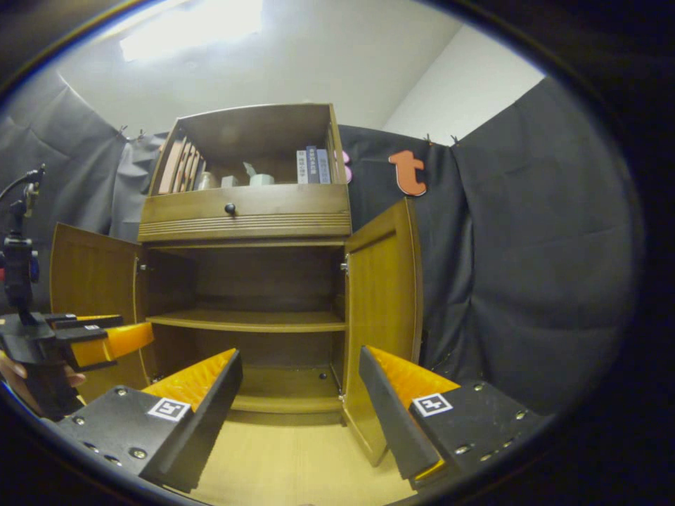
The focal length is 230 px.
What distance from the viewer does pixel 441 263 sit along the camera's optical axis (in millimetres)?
1001

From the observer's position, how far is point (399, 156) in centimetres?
115.4

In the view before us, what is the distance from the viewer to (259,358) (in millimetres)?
797

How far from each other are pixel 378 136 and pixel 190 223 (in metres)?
1.153

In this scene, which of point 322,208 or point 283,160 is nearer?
point 322,208

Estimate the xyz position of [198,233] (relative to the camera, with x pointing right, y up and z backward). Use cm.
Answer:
(-34.4, 5.8, -48.5)

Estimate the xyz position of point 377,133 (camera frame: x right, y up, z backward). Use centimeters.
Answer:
(26.7, 80.0, -115.9)

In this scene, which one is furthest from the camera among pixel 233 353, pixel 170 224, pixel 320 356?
pixel 320 356

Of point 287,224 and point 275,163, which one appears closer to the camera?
point 287,224

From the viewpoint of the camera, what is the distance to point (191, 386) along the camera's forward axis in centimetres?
7.8

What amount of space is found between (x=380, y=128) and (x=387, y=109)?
0.314 m

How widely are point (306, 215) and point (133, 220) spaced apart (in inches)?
33.97

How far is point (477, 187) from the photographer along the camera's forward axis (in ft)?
2.777

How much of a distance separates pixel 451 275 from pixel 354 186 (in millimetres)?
677

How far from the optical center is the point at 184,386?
0.077 metres

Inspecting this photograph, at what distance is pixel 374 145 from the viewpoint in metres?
1.145

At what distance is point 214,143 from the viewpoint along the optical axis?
28.02 inches

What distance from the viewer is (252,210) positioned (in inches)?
20.22

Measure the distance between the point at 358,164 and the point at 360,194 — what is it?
0.681ft

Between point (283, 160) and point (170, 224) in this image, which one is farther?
point (283, 160)

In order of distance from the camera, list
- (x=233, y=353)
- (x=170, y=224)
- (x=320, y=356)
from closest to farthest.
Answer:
(x=233, y=353)
(x=170, y=224)
(x=320, y=356)

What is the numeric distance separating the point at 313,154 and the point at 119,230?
0.933 metres

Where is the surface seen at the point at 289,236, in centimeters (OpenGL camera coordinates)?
(-11.2, 4.4, -51.9)
